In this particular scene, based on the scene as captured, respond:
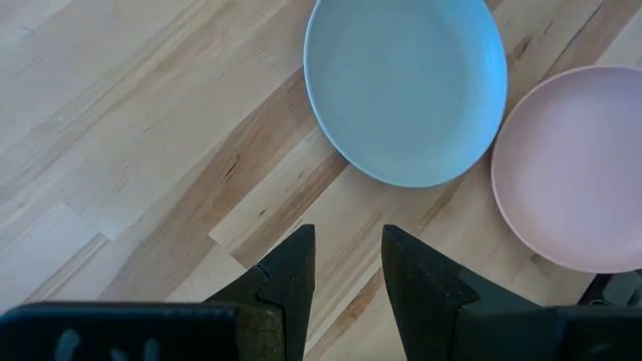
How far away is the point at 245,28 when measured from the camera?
256 millimetres

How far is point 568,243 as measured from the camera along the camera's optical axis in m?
0.352

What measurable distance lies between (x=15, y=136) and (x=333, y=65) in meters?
0.231

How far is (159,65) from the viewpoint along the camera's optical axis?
23.8cm

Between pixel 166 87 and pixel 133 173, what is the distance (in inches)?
2.67

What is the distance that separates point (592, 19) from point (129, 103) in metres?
0.497

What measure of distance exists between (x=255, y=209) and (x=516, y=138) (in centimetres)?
27.5

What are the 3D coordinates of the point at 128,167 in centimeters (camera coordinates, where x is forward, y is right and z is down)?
(23.3, -14.1, -1.1)

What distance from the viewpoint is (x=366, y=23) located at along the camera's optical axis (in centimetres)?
28.2

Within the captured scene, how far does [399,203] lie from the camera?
30.2 cm

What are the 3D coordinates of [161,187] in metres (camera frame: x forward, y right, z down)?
(0.240, -0.121, 0.003)

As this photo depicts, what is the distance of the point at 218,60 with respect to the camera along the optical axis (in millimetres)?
251

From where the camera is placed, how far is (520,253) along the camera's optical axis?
0.349m

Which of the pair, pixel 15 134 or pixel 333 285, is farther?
pixel 333 285

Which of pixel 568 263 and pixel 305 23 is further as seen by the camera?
pixel 568 263

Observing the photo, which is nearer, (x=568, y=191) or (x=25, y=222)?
(x=25, y=222)

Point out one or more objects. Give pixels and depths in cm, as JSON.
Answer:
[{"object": "pale plate", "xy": [407, 85], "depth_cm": 30.0}]

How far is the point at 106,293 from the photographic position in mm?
231
